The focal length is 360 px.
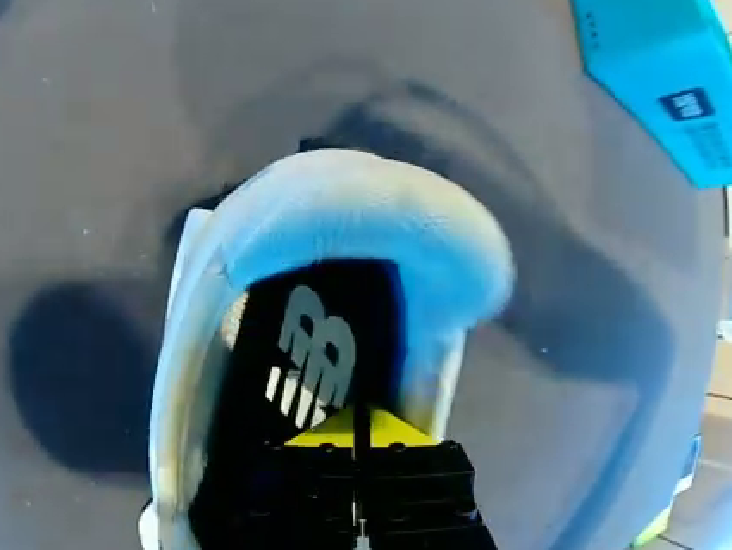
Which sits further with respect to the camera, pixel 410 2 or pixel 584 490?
pixel 584 490

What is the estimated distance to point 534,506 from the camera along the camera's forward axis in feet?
0.80

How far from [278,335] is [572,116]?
10.81 inches

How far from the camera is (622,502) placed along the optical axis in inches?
13.25

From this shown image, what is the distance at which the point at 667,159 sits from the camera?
32.9cm

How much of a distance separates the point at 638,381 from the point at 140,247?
44.8 cm

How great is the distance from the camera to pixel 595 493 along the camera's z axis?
0.29 m

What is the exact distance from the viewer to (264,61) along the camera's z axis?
147 mm

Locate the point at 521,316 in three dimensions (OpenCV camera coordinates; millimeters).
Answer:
(99, 26, 216)

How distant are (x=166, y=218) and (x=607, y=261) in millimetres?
313

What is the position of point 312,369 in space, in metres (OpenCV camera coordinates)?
(-0.016, 0.029, 0.109)

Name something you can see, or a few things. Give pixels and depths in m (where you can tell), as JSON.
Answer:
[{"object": "blue box", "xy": [658, 21]}, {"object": "black insole", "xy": [310, 350], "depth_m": 0.109}, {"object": "white collar", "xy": [367, 216]}]

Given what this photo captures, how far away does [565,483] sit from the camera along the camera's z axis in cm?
25.9

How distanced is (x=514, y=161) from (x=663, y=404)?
435mm

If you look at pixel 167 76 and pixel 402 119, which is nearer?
pixel 167 76

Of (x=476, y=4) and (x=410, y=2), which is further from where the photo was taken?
(x=476, y=4)

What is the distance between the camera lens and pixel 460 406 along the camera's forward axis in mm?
200

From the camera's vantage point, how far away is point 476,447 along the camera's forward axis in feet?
0.68
